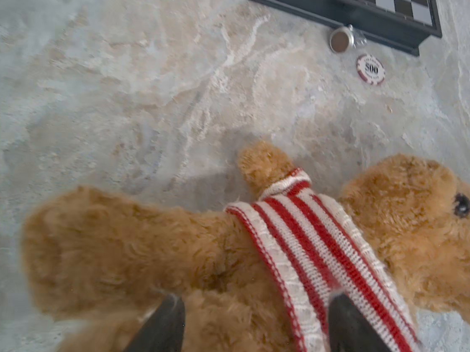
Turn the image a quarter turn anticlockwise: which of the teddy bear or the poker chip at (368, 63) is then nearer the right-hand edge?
the teddy bear
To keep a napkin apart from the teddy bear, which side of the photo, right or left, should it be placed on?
left
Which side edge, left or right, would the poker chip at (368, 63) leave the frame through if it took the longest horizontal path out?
left
